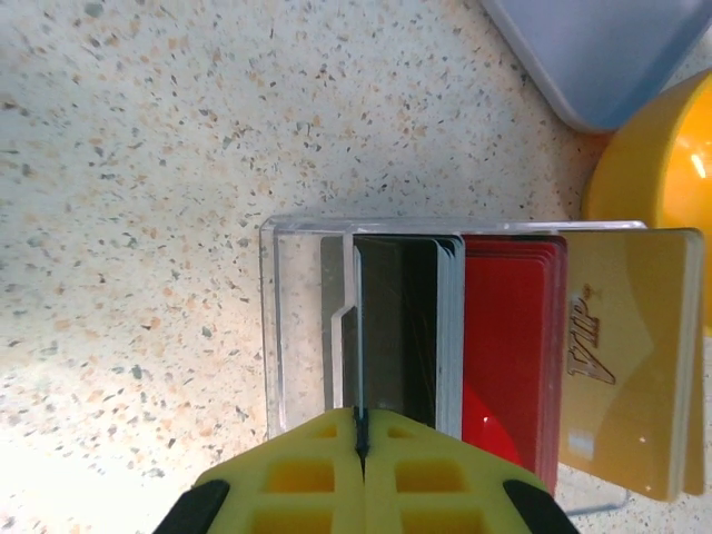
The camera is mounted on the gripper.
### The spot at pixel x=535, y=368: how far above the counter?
62 mm

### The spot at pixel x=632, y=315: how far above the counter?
69 mm

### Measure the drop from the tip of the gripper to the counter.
82 mm

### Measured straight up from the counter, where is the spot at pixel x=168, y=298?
0 mm

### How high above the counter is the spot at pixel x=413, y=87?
0 mm

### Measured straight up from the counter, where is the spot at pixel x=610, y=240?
62 mm

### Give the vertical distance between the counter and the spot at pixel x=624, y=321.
67 mm

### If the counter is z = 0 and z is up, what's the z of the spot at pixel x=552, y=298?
63 mm

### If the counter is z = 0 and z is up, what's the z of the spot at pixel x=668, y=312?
78 mm

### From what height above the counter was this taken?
164 mm

